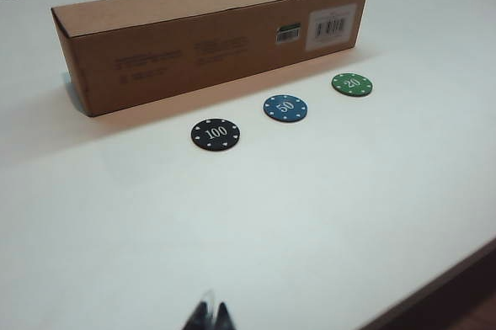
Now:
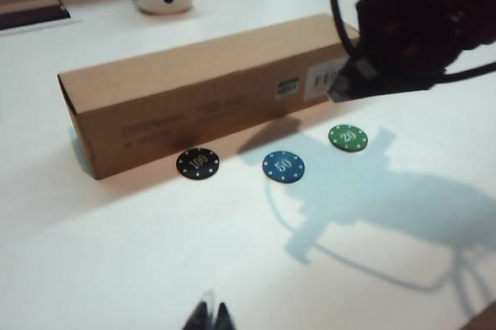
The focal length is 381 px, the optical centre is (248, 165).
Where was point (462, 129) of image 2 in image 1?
[469, 79]
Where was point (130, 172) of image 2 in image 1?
[125, 112]
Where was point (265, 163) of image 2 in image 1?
[266, 105]
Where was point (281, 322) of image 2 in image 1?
[284, 243]
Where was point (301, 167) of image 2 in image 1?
[304, 108]
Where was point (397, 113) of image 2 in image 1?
[401, 65]
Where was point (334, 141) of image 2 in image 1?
[338, 86]
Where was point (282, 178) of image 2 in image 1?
[284, 118]
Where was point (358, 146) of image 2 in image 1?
[362, 91]
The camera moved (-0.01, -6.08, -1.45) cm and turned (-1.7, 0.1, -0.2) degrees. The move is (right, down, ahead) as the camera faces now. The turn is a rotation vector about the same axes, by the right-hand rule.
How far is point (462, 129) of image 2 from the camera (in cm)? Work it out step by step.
In image 1: (469, 79)
Lens distortion: small
Corrected for the turn = (469, 79) rotated by (1.7, -0.1, 0.2) degrees = (470, 68)
Shift in y = 68 - 129 = -61 px
Pixels from centre = 68 - 165 = -97 px
Depth = (focal length × move down - pixels from centre × move ahead) / shift = (381 × (-6.08) - (-97) × (-1.45)) / (-61) = (-2316.48 - 140.65) / (-61) = -2457.13 / (-61) = 40.3 cm
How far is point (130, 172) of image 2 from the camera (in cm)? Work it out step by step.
In image 1: (125, 112)
Lens distortion: small
Corrected for the turn = (125, 112) rotated by (1.7, -0.1, 0.2) degrees = (124, 100)
Shift in y = 100 - 172 = -72 px
Pixels from centre = 100 - 165 = -65 px
Depth = (focal length × move down - pixels from centre × move ahead) / shift = (381 × (-6.08) - (-65) × (-1.45)) / (-72) = (-2316.48 - 94.25) / (-72) = -2410.73 / (-72) = 33.5 cm
